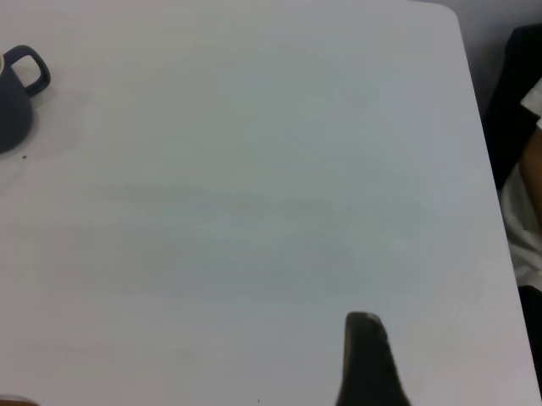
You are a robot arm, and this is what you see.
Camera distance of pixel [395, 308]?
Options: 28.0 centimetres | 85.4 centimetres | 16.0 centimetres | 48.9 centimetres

48.9 centimetres

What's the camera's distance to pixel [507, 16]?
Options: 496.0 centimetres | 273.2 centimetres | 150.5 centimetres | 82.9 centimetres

82.9 centimetres

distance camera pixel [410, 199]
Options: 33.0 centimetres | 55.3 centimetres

55.3 centimetres

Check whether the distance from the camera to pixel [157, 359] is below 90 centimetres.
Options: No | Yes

Yes

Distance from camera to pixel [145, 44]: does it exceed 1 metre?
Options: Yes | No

No

